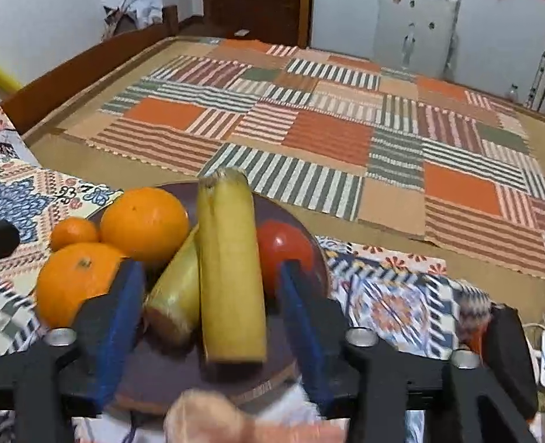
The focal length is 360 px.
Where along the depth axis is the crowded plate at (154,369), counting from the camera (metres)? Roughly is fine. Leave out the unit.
0.20

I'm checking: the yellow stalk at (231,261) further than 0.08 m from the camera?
yes

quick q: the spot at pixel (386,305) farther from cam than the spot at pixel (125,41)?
no

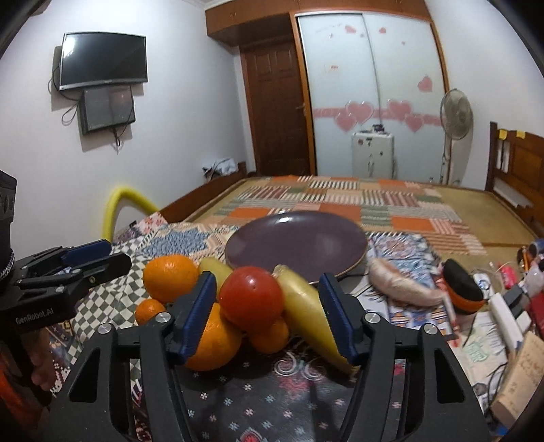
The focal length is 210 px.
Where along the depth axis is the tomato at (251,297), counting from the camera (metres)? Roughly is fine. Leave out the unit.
0.13

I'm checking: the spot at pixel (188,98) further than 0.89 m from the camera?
yes

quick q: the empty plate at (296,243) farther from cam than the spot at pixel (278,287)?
yes

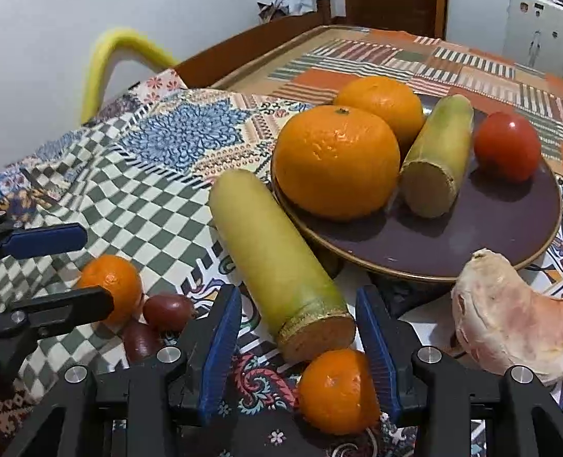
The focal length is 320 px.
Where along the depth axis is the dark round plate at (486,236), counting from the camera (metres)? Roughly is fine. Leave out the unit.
0.15

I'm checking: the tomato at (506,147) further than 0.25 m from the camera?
no

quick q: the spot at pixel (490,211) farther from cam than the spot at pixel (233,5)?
no

